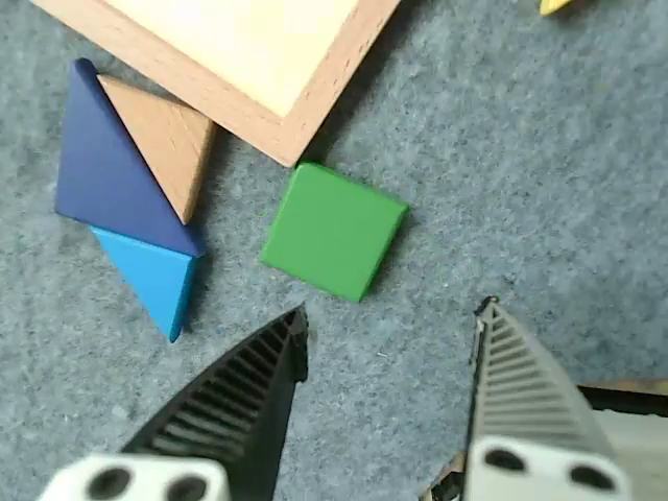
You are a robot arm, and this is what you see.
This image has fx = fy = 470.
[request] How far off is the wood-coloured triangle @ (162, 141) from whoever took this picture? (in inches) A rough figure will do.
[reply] The camera sees the wood-coloured triangle @ (162, 141) at a depth of 5in.
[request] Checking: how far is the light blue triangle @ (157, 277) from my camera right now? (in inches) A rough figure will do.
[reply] In this image, the depth of the light blue triangle @ (157, 277) is roughly 6in.
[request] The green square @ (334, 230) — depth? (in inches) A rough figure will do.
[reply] In this image, the depth of the green square @ (334, 230) is roughly 6in.
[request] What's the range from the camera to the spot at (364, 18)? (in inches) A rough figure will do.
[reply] Judging by eye, the spot at (364, 18) is 5in from the camera.
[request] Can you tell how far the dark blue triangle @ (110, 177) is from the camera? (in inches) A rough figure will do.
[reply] Seen from the camera, the dark blue triangle @ (110, 177) lies at a depth of 6in.
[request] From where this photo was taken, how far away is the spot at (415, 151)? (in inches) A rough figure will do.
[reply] The distance between the lens and the spot at (415, 151) is 6in.
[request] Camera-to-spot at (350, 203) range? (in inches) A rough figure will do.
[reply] The camera is separated from the spot at (350, 203) by 5in.
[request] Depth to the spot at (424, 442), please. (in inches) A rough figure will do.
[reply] The scene depth at the spot at (424, 442) is 7in.
